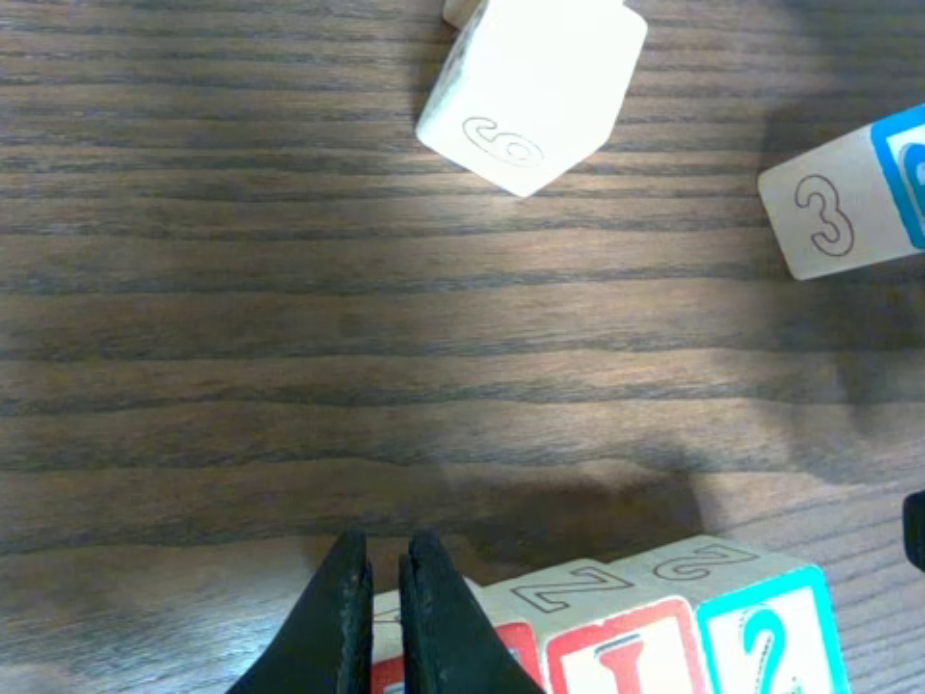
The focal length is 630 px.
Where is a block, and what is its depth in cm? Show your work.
Location: (881, 195)
Opposite edges: (853, 131), (903, 255)
Size in pixels = √((903 − 853)² + (255 − 131)²) = 134 px
Actual size ≈ 2.9 cm
Depth = focal length × actual size ÷ size in pixels = 630 × 2.9 ÷ 134 = 13.6 cm
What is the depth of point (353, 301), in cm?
13.0
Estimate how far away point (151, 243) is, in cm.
12.1
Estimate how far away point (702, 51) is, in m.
0.160
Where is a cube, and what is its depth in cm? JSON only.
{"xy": [756, 590], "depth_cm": 11.3}
